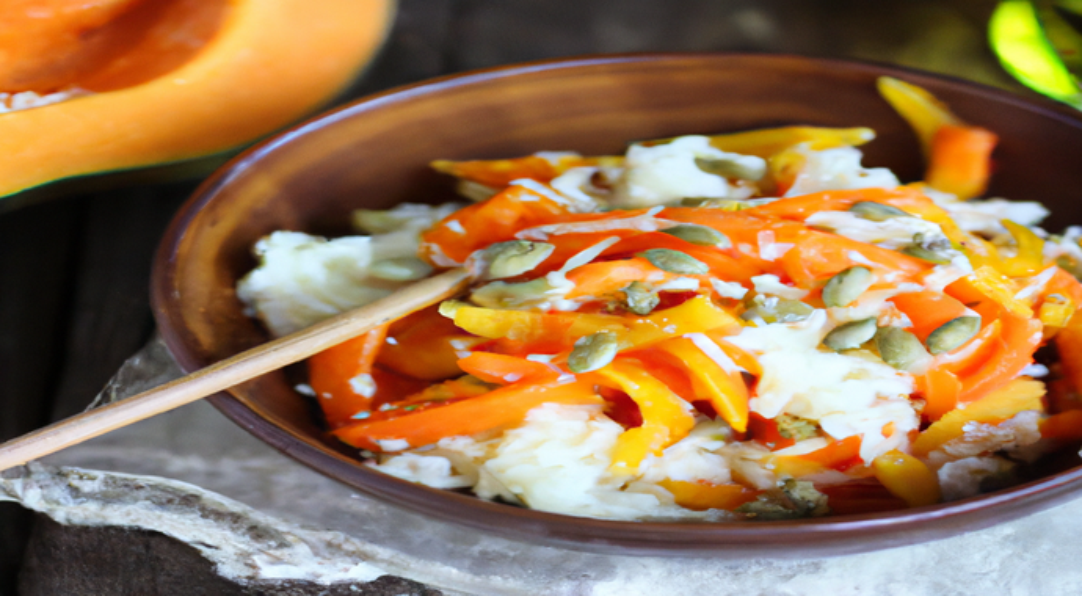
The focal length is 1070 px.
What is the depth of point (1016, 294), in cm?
21.3
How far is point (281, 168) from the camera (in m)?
0.248
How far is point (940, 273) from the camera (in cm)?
20.7
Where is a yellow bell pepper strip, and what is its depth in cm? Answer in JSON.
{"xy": [593, 322], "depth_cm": 20.5}
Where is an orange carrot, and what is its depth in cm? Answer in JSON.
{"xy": [466, 414], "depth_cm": 20.4}
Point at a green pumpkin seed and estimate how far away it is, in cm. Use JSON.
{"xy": [733, 168], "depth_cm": 25.3}
